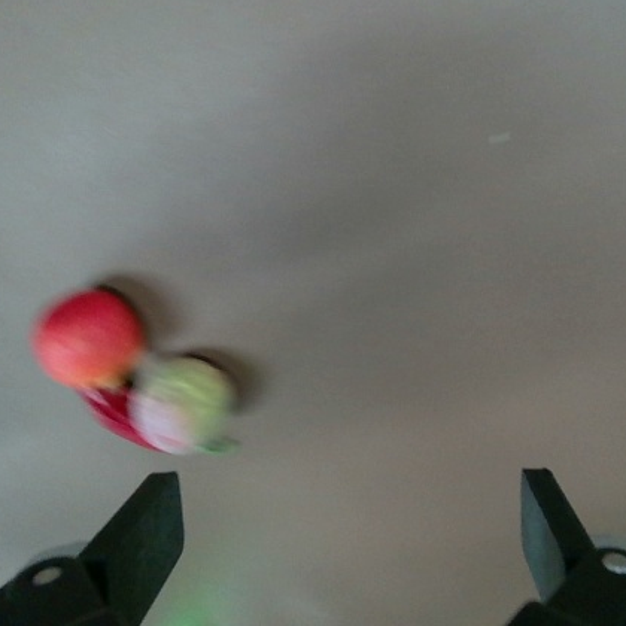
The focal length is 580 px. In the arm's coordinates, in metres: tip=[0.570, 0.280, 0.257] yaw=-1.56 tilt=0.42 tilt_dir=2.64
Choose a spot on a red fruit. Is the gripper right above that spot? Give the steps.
Red fruit: pixel (90, 336)
Where the gripper would land: (451, 183)
Error right in the image ≈ -0.276 m
Error up in the image ≈ -0.127 m
Image right, in the arm's axes = (cos(yaw), sin(yaw)) = (cos(-1.56), sin(-1.56)) = (0.011, -1.000)
Image up, in the arm's axes = (-sin(yaw), cos(yaw)) = (1.000, 0.011)
Move = error right × image right + error up × image up = -0.276 × (0.011, -1.000) + (-0.127) × (1.000, 0.011) = (-0.130, 0.275) m
Goal = tip + move = (0.570, 0.280) + (-0.130, 0.275) = (0.440, 0.555) m
Distance to move = √((-0.130)² + 0.275²) = 0.304 m
Lined up (within 0.02 m)? 0.304 ≥ 0.02, so no
